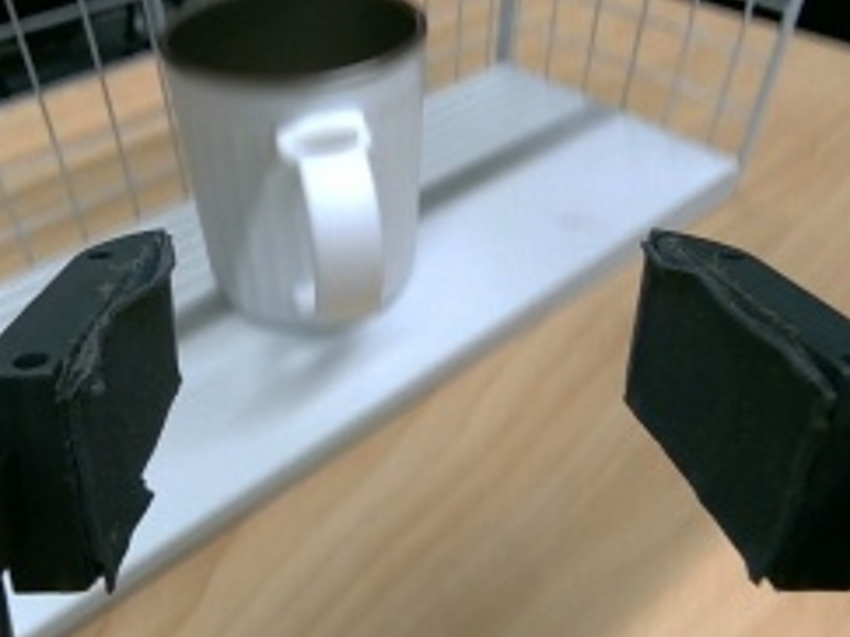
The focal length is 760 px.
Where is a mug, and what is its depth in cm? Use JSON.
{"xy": [295, 57], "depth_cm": 27.8}
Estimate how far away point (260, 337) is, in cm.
27.7
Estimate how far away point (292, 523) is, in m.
0.237
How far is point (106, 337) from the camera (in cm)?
8.2
